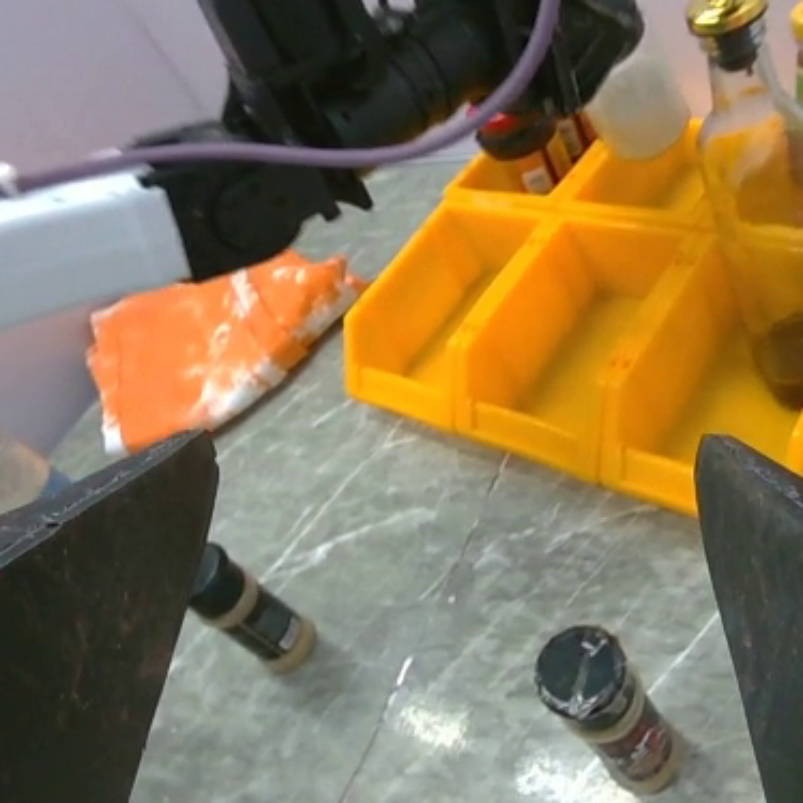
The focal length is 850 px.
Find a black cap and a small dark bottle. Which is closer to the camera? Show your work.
Black cap: at (580, 664), depth ≈ 36.4 cm
Small dark bottle: at (228, 600), depth ≈ 50.0 cm
Comparison: 36.4 < 50.0
Closer to the camera: black cap
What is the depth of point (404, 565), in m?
0.574
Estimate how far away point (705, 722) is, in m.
0.430
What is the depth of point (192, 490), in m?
0.139
